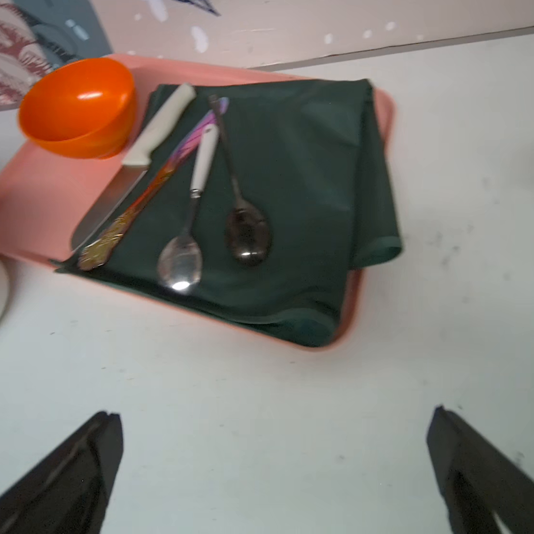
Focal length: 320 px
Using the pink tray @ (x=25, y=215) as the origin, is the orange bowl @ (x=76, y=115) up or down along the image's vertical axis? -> Up.
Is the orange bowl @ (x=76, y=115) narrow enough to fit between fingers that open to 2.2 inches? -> Nope.
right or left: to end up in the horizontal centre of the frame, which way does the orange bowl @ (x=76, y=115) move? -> Right.
